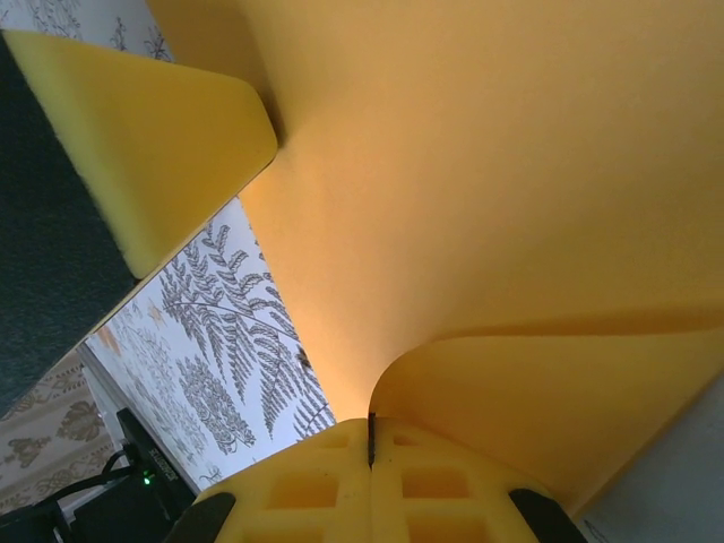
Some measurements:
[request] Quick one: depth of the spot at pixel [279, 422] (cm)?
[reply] approximately 14.8 centimetres
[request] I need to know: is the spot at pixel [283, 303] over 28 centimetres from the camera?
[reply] no
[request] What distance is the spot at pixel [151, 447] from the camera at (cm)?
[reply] approximately 36.7 centimetres
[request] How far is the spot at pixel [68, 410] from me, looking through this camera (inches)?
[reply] approximately 23.1 inches
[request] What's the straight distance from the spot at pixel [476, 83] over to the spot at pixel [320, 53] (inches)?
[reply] approximately 1.2 inches
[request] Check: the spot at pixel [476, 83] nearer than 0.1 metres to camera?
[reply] yes
